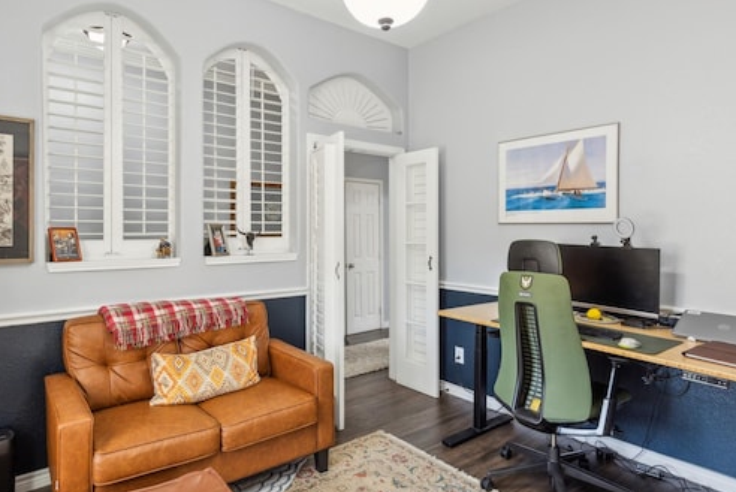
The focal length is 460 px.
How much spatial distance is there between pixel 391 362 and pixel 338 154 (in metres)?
2.17

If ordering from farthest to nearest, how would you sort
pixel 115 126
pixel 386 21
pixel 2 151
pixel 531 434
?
pixel 531 434 > pixel 115 126 > pixel 2 151 > pixel 386 21

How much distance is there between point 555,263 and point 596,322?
0.45m

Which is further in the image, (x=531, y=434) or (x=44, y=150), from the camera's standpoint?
(x=531, y=434)

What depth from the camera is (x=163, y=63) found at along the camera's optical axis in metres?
2.93

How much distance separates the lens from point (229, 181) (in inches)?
130

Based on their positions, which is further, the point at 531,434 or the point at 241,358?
the point at 531,434

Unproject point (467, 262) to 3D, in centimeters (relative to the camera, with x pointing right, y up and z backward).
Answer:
(83, -13, -391)

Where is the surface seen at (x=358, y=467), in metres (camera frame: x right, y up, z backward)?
(-0.06, -1.30, -2.77)

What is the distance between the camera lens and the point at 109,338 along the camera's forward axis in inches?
97.7

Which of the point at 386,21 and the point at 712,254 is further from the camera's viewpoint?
the point at 712,254

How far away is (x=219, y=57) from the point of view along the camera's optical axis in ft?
10.4

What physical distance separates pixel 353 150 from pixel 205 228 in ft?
4.80

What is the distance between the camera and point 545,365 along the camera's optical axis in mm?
2367

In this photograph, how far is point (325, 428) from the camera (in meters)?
2.66

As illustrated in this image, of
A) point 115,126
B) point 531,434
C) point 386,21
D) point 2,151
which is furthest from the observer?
point 531,434

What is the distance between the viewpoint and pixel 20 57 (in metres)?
2.31

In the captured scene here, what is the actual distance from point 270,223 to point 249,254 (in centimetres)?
33

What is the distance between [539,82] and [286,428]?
9.54 ft

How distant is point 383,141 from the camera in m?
4.14

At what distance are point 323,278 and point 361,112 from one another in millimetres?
1645

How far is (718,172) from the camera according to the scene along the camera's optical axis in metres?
2.63

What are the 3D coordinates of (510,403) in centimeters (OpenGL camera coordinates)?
(75, -82, -251)
